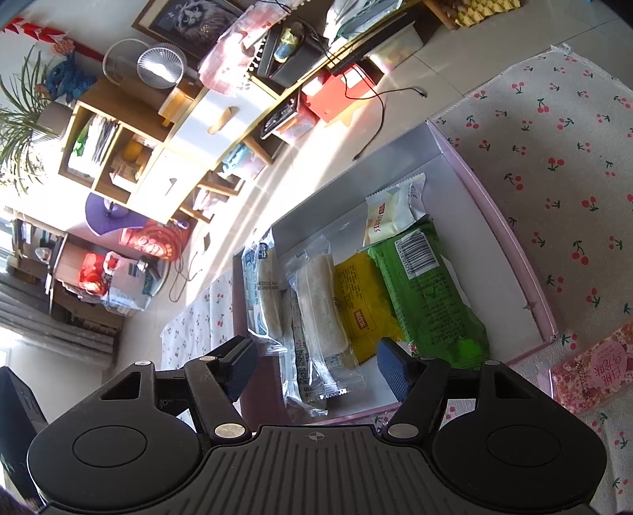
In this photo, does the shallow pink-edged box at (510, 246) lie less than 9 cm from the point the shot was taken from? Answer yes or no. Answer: No.
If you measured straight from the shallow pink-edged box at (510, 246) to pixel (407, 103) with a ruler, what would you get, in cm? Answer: Estimated: 73.4 cm.
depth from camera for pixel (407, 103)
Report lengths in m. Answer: 0.707 m, roughly.
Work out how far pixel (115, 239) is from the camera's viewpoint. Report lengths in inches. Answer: Maybe 57.0 in.
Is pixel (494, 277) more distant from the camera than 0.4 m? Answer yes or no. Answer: No.
